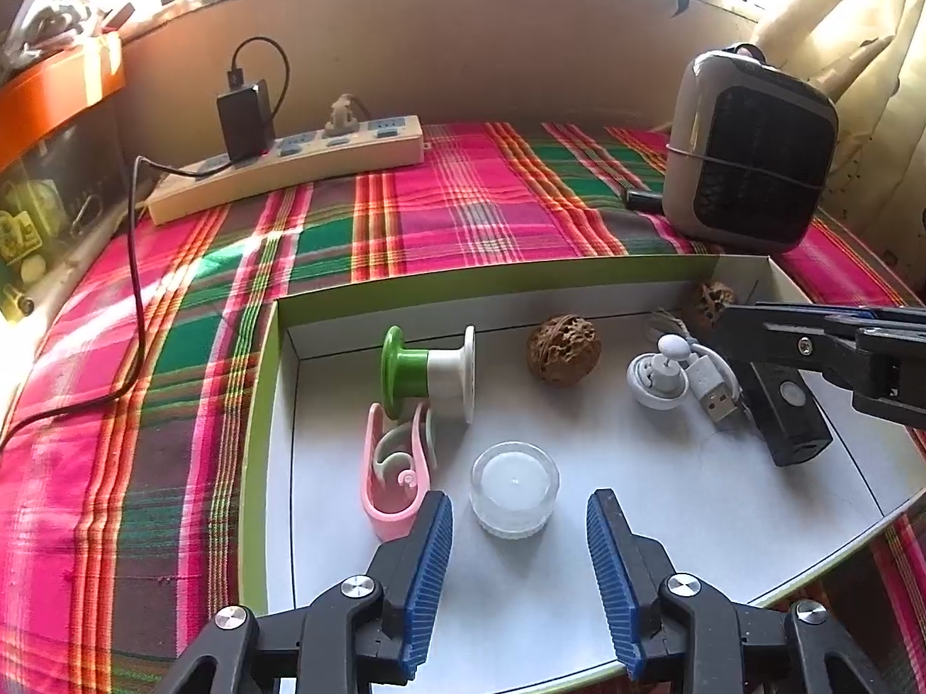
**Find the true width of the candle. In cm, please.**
The candle: about 2.6 cm.

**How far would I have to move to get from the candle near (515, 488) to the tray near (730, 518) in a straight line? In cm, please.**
8.3 cm

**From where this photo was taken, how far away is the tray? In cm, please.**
Close to 14.4 cm.

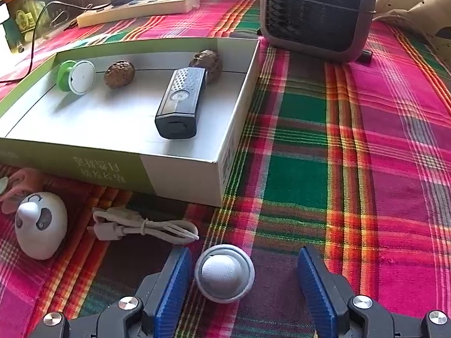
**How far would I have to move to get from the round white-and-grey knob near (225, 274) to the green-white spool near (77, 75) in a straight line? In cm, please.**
23.1 cm

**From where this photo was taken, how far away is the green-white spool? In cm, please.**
Close to 20.6 cm.

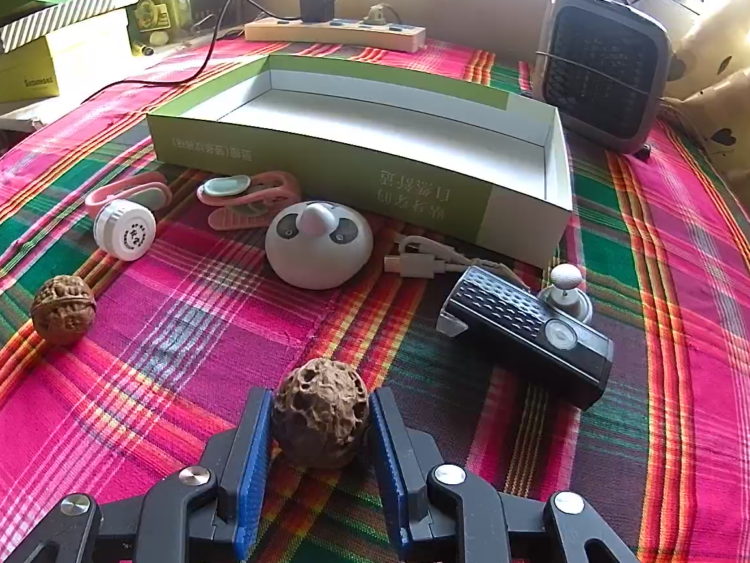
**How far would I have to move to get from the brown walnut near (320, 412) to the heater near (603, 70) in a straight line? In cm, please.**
34.0 cm

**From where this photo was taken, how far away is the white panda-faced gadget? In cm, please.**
Close to 16.0 cm.

